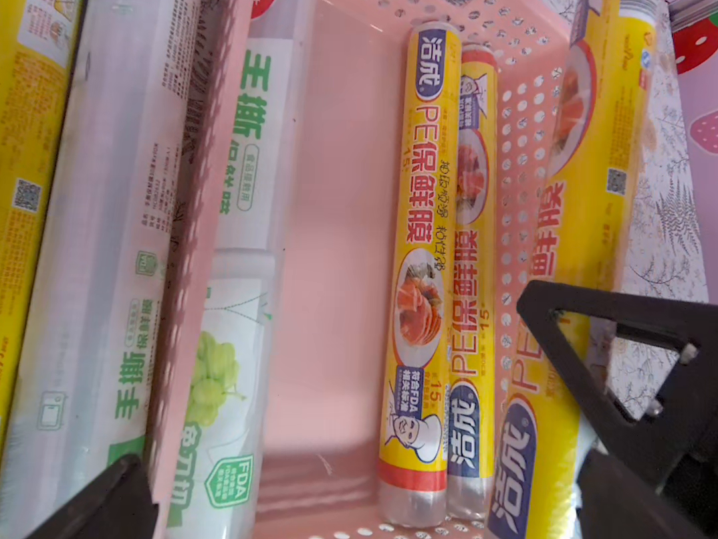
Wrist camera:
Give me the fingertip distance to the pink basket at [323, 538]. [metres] 0.173m
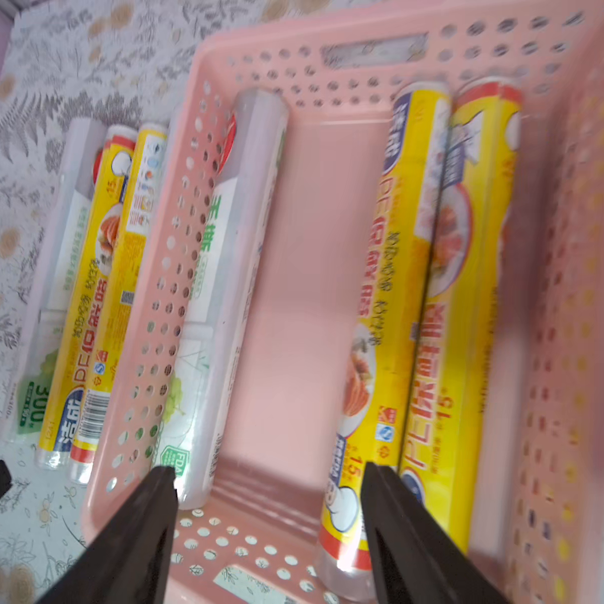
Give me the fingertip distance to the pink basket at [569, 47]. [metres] 0.267m
